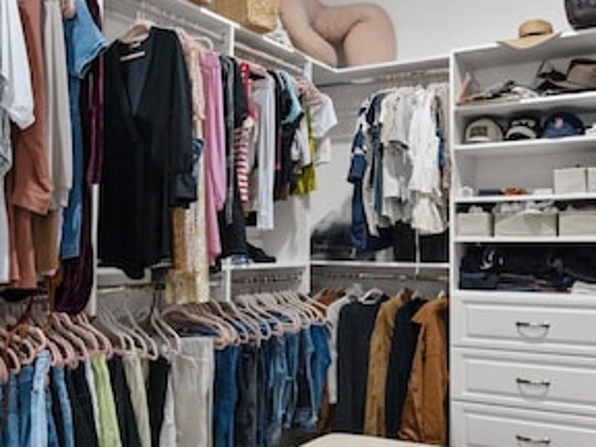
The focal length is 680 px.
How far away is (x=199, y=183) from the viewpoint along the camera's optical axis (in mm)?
2499

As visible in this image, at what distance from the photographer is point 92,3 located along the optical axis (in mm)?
2394

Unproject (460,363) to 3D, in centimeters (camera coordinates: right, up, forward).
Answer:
(80, -68, 320)

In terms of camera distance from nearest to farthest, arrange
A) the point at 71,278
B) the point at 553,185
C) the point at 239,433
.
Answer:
the point at 71,278
the point at 239,433
the point at 553,185

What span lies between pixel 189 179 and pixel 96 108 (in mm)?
366

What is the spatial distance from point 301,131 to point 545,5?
5.06ft

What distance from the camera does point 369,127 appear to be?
3.53 metres

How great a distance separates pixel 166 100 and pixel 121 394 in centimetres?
102

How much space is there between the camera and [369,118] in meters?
3.55

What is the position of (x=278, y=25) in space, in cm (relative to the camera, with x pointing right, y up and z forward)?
(-8, 95, 339)

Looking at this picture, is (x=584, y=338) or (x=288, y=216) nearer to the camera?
(x=584, y=338)

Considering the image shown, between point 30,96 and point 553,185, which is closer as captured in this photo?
point 30,96

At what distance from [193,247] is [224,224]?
0.26 m

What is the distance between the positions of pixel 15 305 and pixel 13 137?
25.8 inches

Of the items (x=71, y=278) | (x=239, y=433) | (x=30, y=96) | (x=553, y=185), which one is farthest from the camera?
(x=553, y=185)

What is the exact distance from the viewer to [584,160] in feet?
11.0

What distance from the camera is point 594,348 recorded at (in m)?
2.89

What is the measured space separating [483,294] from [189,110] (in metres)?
1.63

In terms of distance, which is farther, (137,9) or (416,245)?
(416,245)

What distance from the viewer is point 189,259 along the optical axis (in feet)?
8.12

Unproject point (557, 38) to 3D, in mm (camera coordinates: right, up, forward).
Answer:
(1215, 853, 3150)

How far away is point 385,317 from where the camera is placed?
11.2ft

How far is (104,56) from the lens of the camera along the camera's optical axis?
7.96 ft
